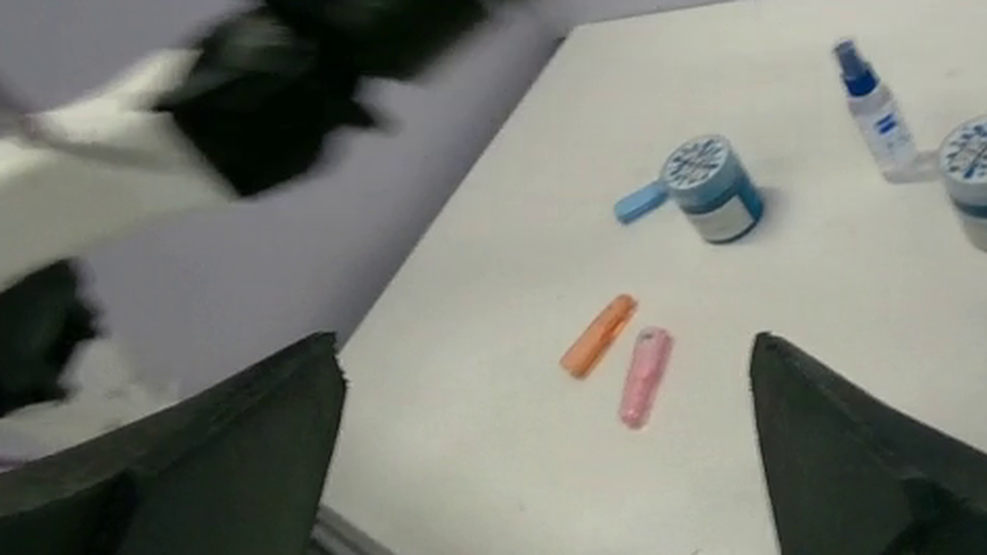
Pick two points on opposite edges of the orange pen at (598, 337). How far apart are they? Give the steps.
True size ≈ 8.3 cm
Endpoints: (570, 371), (632, 298)
Size in pixels = sqrt((632 - 570)^2 + (371 - 298)^2) = 96 px
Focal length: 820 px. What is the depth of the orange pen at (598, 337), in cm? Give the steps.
Distance from the camera = focal length * true size / size in pixels = 820 * 8.3 / 96 = 70.9 cm
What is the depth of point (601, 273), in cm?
76.8
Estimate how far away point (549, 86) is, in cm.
107.0
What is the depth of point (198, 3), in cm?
85.5
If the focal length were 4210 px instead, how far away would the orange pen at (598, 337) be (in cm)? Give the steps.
Distance from the camera = focal length * true size / size in pixels = 4210 * 8.3 / 96 = 364.0 cm
